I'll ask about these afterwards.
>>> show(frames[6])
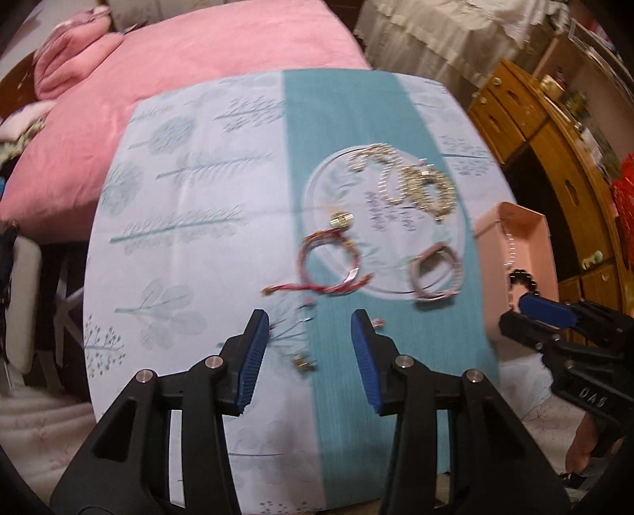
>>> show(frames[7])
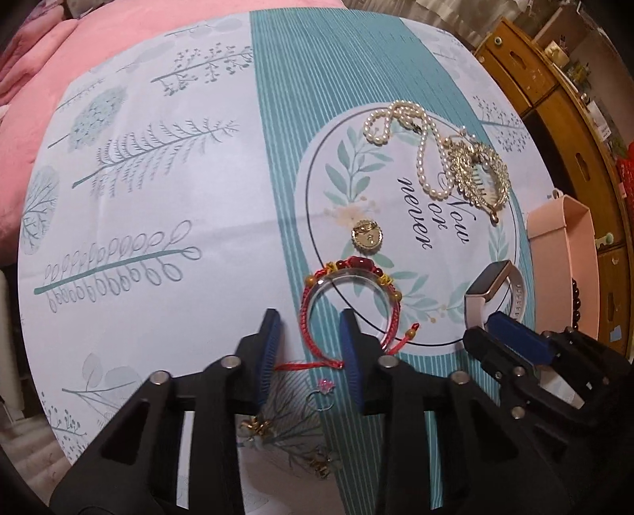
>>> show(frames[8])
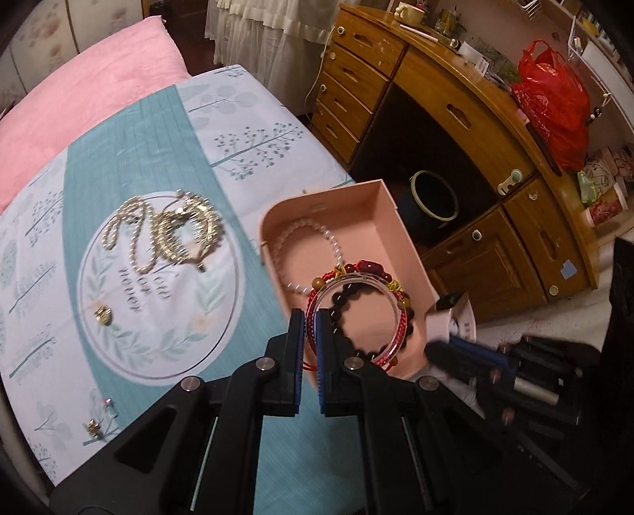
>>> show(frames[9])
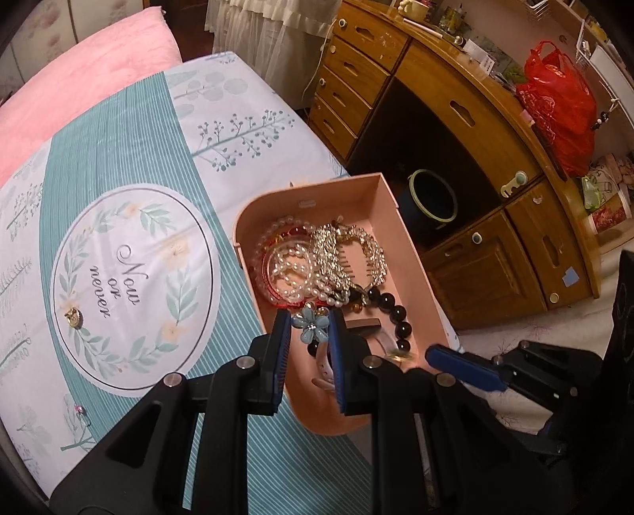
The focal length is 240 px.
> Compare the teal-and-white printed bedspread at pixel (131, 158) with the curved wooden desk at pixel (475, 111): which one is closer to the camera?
the teal-and-white printed bedspread
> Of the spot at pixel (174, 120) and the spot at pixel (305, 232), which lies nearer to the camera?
the spot at pixel (305, 232)
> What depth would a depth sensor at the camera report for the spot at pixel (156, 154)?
roughly 0.217 metres
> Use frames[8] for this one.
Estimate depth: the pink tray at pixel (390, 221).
roughly 0.233 metres
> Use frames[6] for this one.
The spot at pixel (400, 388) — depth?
roughly 0.064 metres
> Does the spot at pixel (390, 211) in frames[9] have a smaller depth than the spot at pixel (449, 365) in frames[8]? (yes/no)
no
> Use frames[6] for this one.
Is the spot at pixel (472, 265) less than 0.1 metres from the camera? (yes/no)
no
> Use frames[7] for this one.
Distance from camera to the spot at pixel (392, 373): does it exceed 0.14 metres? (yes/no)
no
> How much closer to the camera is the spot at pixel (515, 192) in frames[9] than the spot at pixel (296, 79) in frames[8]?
0.499 metres
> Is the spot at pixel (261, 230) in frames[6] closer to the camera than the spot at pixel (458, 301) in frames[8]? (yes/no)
no
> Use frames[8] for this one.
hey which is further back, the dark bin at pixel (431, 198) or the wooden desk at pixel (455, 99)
the dark bin
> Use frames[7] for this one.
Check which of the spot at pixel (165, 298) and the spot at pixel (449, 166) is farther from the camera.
the spot at pixel (449, 166)
